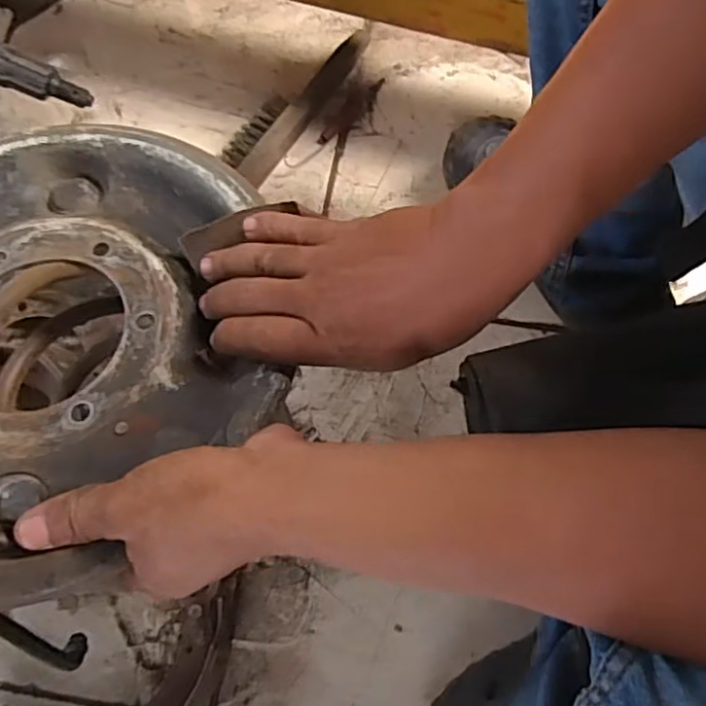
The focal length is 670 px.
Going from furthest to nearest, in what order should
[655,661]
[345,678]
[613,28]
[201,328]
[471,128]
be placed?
[471,128], [345,678], [201,328], [613,28], [655,661]

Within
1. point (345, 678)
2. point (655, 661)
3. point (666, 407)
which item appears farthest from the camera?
point (345, 678)

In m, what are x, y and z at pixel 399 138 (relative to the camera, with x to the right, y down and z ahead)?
(0.055, -0.233, 0.731)

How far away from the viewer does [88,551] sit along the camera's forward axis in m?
0.311

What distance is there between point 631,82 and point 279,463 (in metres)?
0.212

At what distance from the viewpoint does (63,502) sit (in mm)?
312

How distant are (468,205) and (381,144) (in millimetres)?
468

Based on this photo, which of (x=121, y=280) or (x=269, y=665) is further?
(x=269, y=665)

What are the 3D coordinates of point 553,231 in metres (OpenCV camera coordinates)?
(0.090, -0.053, 0.285)

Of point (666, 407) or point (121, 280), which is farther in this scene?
point (121, 280)

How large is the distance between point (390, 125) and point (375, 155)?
0.038m

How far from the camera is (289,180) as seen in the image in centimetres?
73.1

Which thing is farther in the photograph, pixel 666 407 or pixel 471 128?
pixel 471 128

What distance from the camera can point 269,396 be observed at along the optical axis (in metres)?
0.338

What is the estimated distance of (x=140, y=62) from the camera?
79.3cm

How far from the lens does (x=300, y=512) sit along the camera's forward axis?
0.888 feet

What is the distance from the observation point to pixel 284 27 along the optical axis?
2.595 ft

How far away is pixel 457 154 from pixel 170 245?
35.7 centimetres

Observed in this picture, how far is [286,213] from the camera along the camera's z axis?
37.3 centimetres

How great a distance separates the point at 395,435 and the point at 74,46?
0.574m

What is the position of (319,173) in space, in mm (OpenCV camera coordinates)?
(-31, -193, 732)

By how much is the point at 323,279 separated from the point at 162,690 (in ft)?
1.439

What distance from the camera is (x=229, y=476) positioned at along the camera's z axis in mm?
280
